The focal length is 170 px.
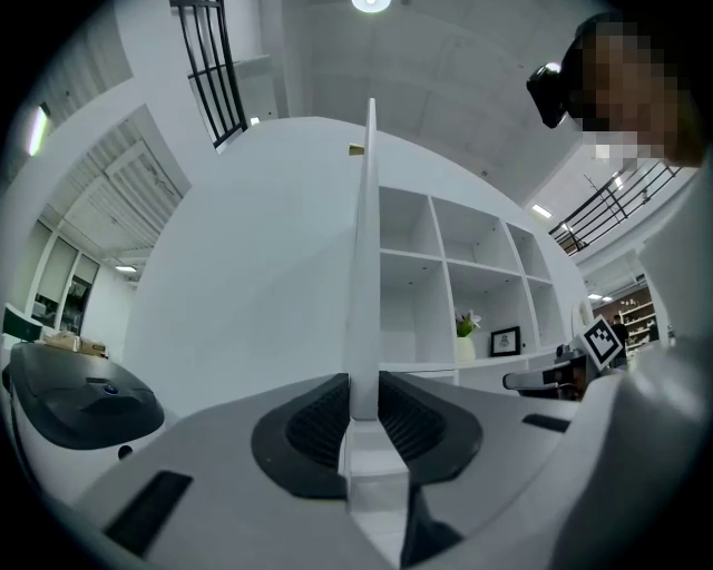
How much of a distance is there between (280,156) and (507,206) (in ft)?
6.497

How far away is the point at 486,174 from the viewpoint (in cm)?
347.6

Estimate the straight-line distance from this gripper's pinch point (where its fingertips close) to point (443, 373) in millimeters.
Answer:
368

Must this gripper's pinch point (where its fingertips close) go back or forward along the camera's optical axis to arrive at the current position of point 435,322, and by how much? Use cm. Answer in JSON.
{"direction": "forward", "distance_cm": 39.7}

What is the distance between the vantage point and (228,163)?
3.191ft

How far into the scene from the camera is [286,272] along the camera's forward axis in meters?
0.666

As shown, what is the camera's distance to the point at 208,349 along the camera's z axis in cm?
51.4

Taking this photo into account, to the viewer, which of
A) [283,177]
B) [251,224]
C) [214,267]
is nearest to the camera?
[214,267]

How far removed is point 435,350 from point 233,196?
130.1cm

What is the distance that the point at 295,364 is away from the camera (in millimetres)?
542

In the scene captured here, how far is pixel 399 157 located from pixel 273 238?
118.5cm

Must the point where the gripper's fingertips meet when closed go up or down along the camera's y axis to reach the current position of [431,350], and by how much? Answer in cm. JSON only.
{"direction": "down", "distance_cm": 15.4}

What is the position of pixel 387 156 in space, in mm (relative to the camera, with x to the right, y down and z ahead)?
(216, -1039, 1134)

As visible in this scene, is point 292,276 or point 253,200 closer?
point 292,276

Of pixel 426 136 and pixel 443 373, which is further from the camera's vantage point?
pixel 426 136

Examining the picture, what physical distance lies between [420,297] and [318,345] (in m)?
0.424

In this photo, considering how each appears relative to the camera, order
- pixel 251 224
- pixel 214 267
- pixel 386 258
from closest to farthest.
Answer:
pixel 386 258 → pixel 214 267 → pixel 251 224

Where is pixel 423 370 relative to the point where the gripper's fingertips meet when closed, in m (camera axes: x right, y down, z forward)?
(0.144, 0.146, 0.252)

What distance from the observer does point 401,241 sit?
78.8cm

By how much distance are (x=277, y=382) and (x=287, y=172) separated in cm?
118.2

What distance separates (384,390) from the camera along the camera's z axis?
0.299 feet

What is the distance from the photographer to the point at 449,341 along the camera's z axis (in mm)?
419

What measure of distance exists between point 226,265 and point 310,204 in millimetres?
516

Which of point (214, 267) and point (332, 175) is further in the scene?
point (332, 175)

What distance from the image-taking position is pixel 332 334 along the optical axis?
23.54 inches

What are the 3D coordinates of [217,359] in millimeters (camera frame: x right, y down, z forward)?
(-549, 281, 506)

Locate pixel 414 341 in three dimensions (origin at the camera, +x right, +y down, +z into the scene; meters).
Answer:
(0.217, 0.216, 0.629)
